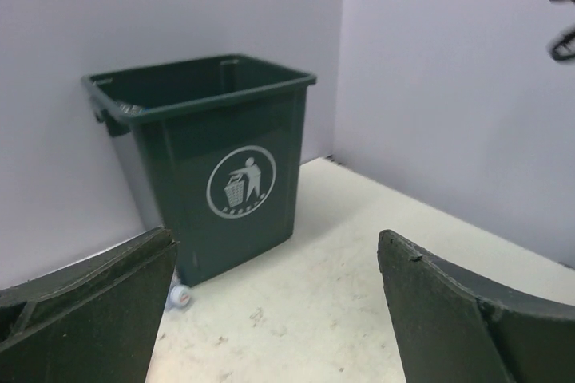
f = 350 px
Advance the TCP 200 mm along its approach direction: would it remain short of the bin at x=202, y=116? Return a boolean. true
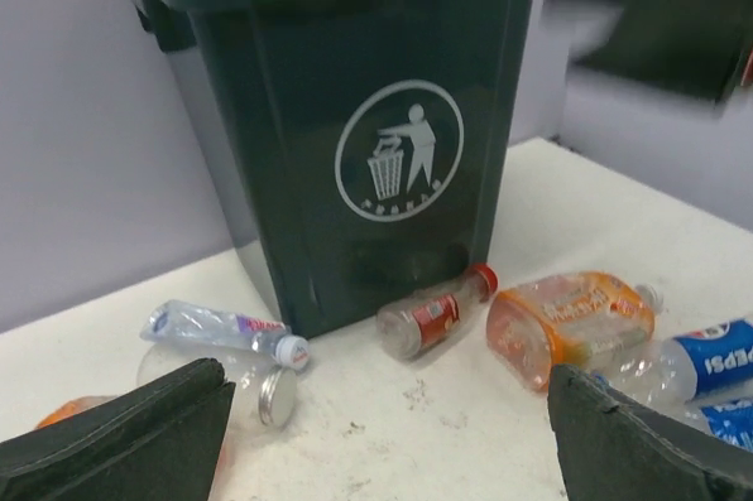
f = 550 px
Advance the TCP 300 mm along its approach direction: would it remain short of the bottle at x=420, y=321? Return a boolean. false
